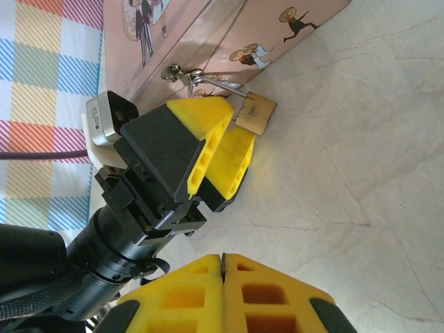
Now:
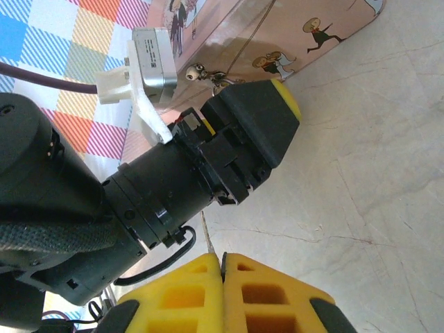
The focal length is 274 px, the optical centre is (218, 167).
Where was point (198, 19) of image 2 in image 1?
[166, 16]
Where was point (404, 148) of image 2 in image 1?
[392, 132]
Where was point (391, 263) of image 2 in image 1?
[391, 243]
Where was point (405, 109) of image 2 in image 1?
[388, 94]
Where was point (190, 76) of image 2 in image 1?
[165, 77]
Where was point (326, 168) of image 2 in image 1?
[316, 157]
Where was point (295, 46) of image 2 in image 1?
[272, 37]
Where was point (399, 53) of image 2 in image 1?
[377, 38]
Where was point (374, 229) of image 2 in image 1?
[371, 213]
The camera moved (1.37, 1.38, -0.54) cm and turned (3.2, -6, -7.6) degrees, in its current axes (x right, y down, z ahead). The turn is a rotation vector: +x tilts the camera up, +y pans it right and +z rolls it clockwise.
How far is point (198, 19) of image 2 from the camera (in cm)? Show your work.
In image 1: (166, 16)
Lens distortion: small
Without the rotation = (166, 16) rotated by (-3.2, 6, 7.6) degrees = (215, 33)
Shift in x = 215 - 198 = 17 px
Pixels from centre = 215 - 218 = -3 px
Depth = (focal length * move right - pixels from centre * move ahead) / shift = (274 * 1.37 - (-3) * (-0.54)) / 17 = (375.38 - 1.62) / 17 = 373.76 / 17 = 22.0 cm
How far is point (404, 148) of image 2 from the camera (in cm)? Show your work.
In image 1: (392, 132)
Lens distortion: small
Without the rotation = (392, 132) rotated by (-3.2, 6, 7.6) degrees = (437, 172)
Shift in x = 437 - 404 = 33 px
Pixels from centre = 437 - 218 = 219 px
Depth = (focal length * move right - pixels from centre * move ahead) / shift = (274 * 1.37 - 219 * (-0.54)) / 33 = (375.38 - (-118.26)) / 33 = 493.64 / 33 = 15.0 cm
